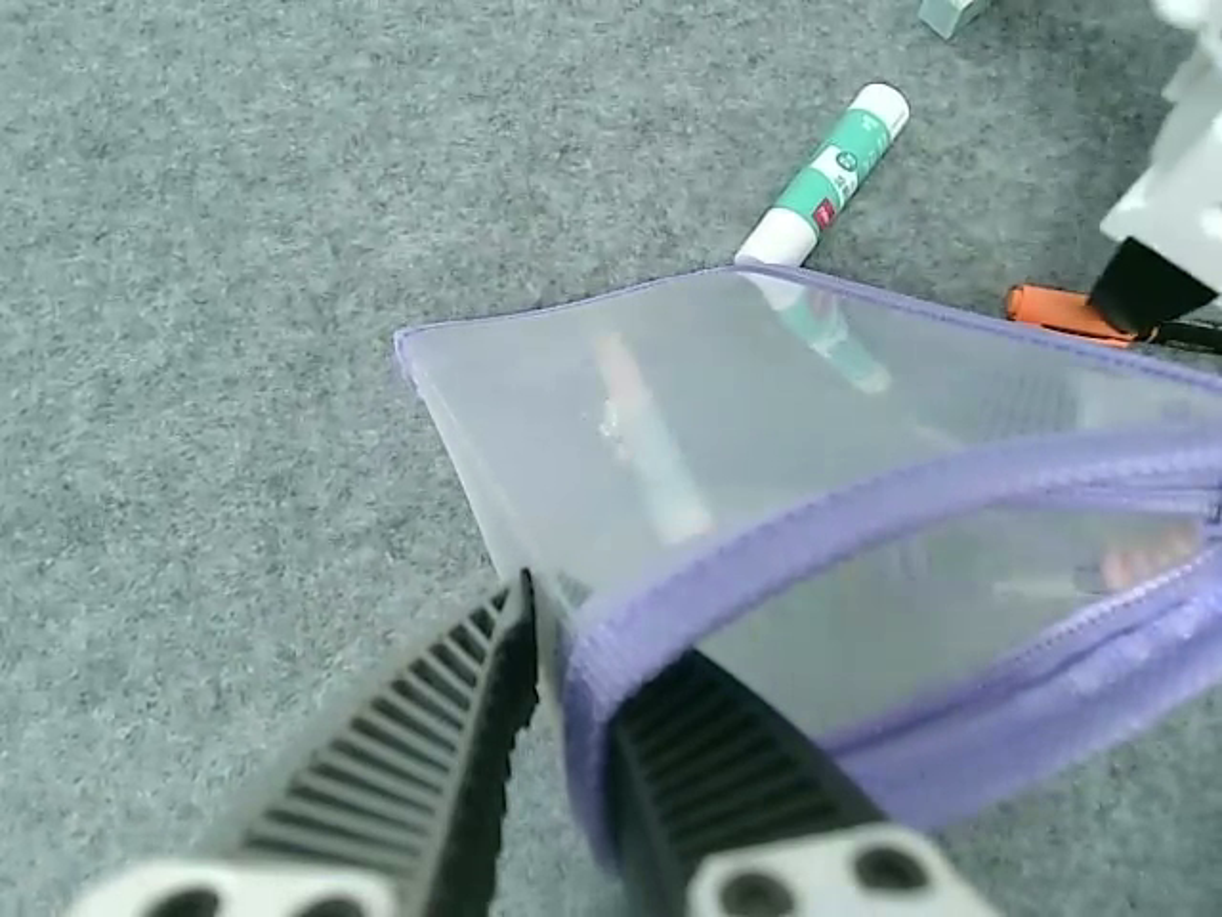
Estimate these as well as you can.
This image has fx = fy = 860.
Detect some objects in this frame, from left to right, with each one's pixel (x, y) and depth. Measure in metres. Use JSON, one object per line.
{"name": "green glue stick", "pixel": [785, 235], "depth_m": 0.287}
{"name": "orange marker", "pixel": [1062, 312], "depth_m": 0.285}

